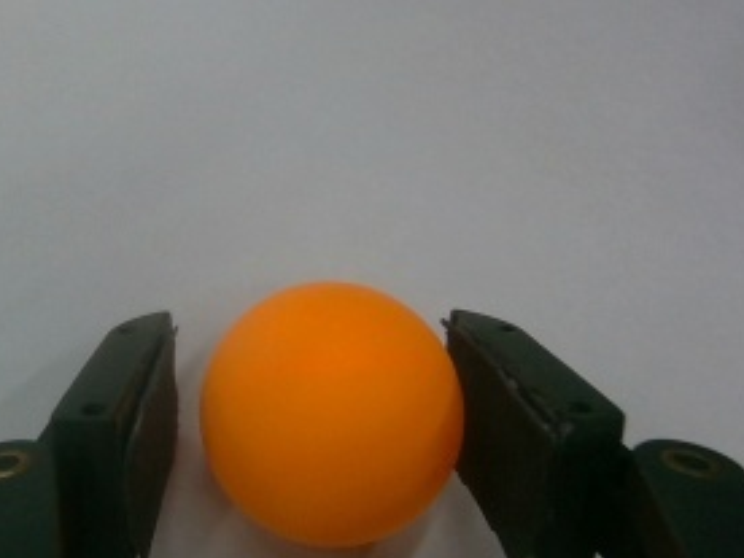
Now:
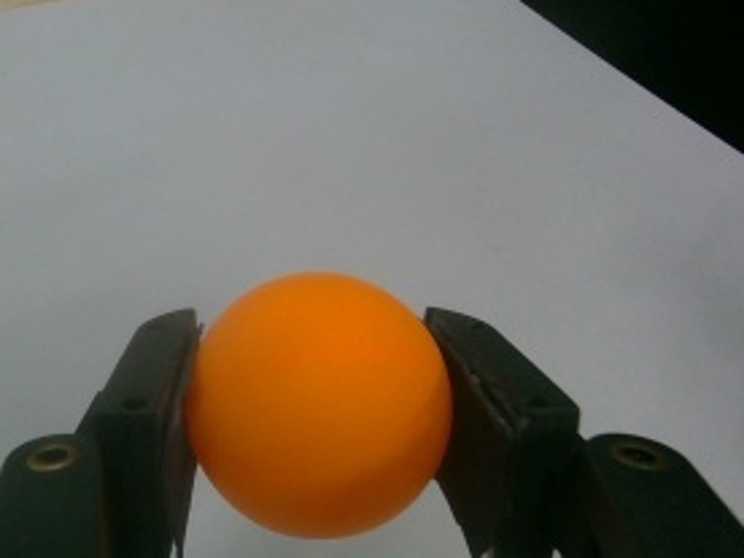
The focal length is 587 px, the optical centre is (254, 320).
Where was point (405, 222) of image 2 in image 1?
[325, 114]
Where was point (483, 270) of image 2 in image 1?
[478, 170]
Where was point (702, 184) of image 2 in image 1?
out of view
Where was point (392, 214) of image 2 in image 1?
[299, 105]
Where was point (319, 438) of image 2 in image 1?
moved
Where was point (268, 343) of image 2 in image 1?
moved
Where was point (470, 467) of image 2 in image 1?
on the gripper
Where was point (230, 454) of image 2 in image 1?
on the gripper
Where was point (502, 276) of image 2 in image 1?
[514, 172]
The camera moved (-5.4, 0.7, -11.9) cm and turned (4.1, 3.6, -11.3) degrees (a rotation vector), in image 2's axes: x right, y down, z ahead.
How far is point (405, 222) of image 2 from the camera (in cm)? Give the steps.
Match in image 1: (325, 114)
Lens distortion: small
Without the rotation = (325, 114) rotated by (-4.1, -3.6, 11.3) degrees = (321, 175)
Disparity in x = 321 - 405 = -84 px
Pixels from centre = 321 - 254 = 67 px
Depth = (focal length * move right - pixels from centre * move ahead) / disparity = (587 * (-5.4) - 67 * (-11.9)) / (-84) = (-3169.8 - (-797.3)) / (-84) = -2372.5 / (-84) = 28.2 cm
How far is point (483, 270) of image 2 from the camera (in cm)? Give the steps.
Match in image 1: (478, 170)
Lens distortion: small
Without the rotation = (478, 170) rotated by (-4.1, -3.6, 11.3) degrees = (454, 258)
Disparity in x = 454 - 483 = -29 px
Pixels from centre = 454 - 254 = 200 px
Depth = (focal length * move right - pixels from centre * move ahead) / disparity = (587 * (-5.4) - 200 * (-11.9)) / (-29) = (-3169.8 - (-2380)) / (-29) = -789.8 / (-29) = 27.2 cm
